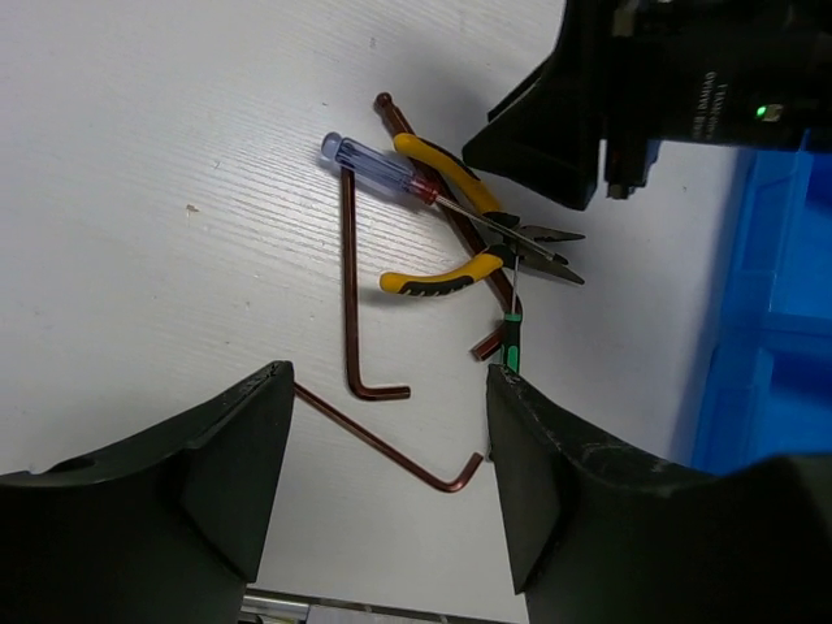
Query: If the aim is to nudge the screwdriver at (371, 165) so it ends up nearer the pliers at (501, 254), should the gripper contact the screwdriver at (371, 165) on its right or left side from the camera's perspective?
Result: left
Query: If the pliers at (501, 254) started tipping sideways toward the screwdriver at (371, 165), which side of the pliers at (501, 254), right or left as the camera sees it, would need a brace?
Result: left
